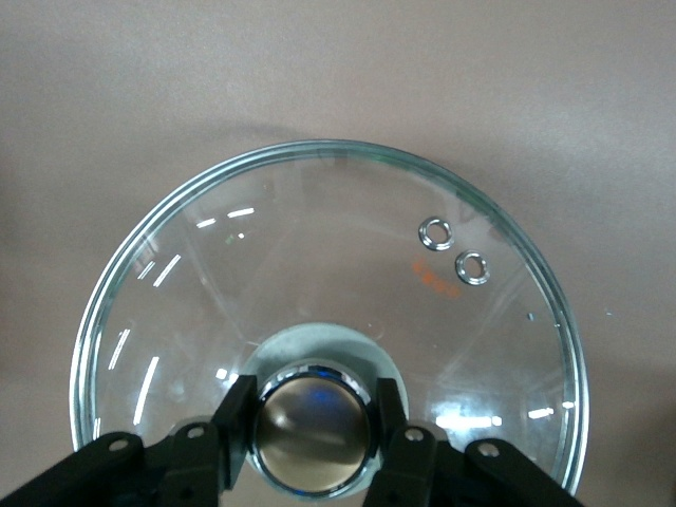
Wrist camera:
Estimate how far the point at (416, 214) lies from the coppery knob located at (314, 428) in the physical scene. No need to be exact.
154 mm
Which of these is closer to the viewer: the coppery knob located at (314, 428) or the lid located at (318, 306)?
the coppery knob
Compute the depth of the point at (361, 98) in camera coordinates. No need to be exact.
272 mm
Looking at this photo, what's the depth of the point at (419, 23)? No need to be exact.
258 mm
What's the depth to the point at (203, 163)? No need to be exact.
287 mm
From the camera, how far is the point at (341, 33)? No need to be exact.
260 mm
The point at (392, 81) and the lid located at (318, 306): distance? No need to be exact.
156 mm
